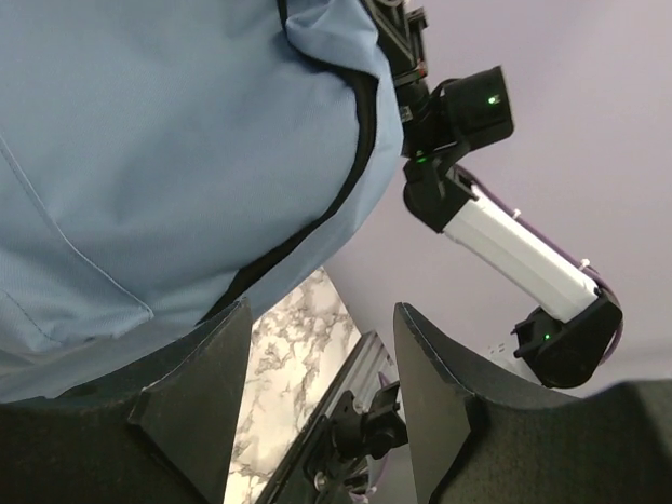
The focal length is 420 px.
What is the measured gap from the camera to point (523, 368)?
49.8 cm

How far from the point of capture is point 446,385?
76mm

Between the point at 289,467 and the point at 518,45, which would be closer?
the point at 289,467

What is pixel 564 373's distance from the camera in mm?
481

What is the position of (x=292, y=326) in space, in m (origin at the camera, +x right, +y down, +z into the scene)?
(-0.074, 0.126, 0.718)

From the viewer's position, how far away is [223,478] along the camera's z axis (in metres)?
0.112

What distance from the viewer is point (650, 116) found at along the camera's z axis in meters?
0.658

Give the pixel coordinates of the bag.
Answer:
[153, 157]

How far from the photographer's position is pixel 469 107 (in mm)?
396

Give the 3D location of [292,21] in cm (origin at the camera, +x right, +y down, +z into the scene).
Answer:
(-2.7, -14.5, 26.6)

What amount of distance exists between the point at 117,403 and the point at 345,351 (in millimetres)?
785

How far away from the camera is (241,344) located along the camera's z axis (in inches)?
5.24

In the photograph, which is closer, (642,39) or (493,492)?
(493,492)

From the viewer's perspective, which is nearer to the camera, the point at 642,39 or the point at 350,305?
the point at 642,39

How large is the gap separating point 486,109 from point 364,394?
0.592 m

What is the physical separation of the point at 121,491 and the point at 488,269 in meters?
0.832

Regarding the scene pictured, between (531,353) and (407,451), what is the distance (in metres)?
0.479

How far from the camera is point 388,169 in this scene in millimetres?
291
